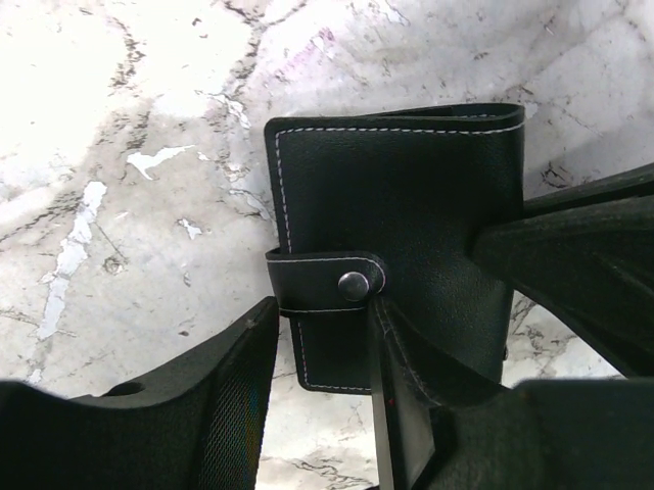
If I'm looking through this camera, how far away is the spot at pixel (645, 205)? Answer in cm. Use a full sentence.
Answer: The spot at pixel (645, 205) sits 9.6cm from the camera.
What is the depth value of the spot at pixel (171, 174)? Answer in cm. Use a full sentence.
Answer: Seen from the camera, the spot at pixel (171, 174) lies at a depth of 14.7cm.
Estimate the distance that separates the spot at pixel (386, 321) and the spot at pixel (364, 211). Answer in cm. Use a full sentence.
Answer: The vector from the spot at pixel (386, 321) to the spot at pixel (364, 211) has a length of 3.6cm.
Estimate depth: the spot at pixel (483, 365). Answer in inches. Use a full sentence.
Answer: Measured from the camera, the spot at pixel (483, 365) is 6.0in away.
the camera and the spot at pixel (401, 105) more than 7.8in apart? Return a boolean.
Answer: false
